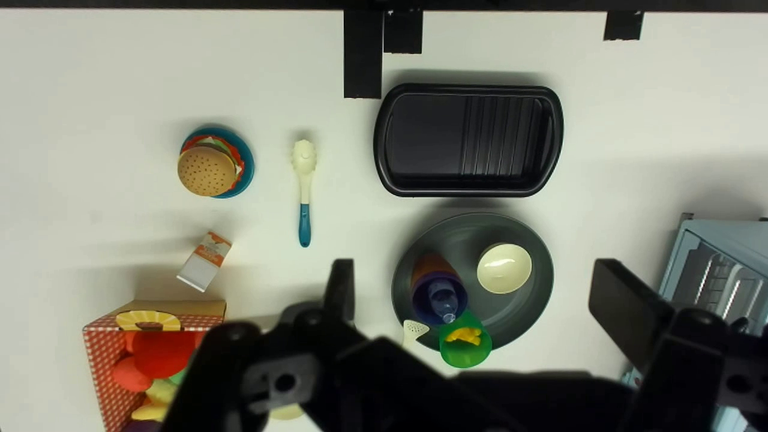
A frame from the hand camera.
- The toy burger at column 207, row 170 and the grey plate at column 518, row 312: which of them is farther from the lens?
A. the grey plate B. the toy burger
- A
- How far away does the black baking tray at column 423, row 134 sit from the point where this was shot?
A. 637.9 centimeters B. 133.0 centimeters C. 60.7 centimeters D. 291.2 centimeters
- C
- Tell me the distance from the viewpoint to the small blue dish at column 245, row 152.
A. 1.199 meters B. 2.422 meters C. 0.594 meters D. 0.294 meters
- C
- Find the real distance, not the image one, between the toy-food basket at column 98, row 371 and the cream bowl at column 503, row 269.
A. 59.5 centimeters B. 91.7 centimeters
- A
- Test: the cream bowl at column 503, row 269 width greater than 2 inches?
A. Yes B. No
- A
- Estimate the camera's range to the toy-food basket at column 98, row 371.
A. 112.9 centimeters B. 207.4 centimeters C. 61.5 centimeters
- C
